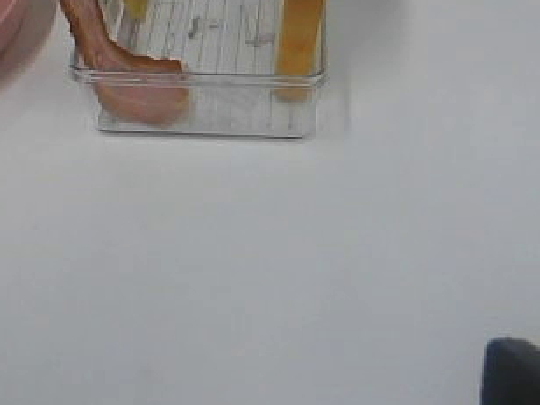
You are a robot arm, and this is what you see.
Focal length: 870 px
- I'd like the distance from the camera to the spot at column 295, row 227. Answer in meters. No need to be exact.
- 0.44 meters
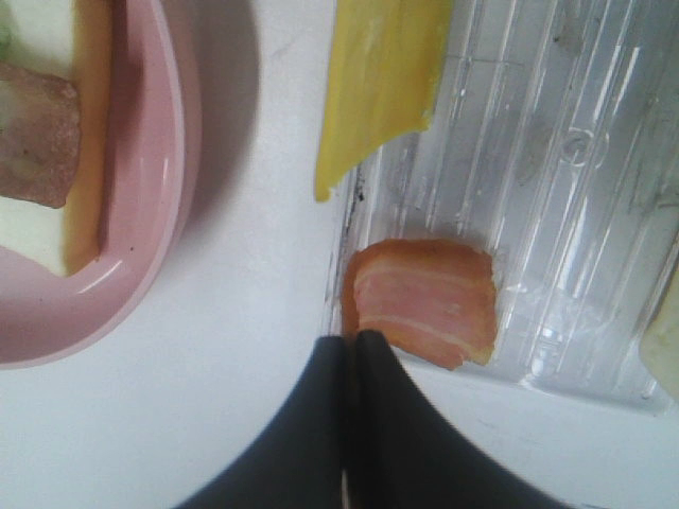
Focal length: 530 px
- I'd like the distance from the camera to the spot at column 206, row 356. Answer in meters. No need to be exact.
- 0.23 meters
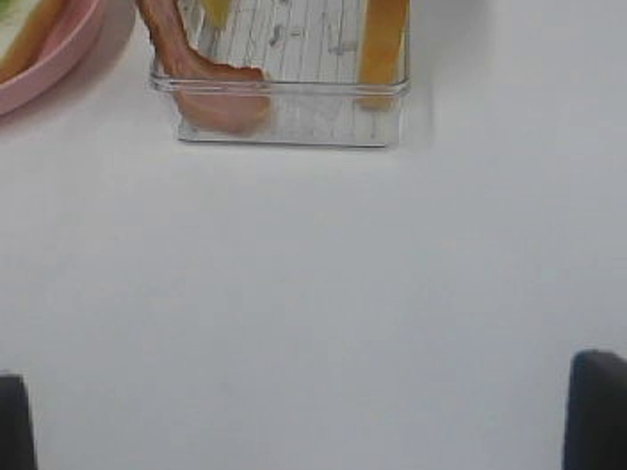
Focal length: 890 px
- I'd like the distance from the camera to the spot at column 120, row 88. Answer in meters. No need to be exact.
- 0.51 meters
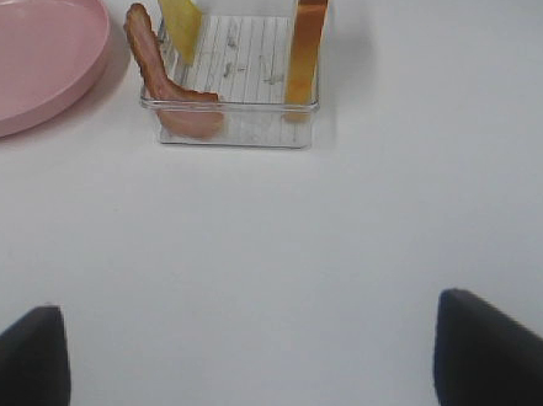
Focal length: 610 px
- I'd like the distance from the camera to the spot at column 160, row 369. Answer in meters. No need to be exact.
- 0.37 meters
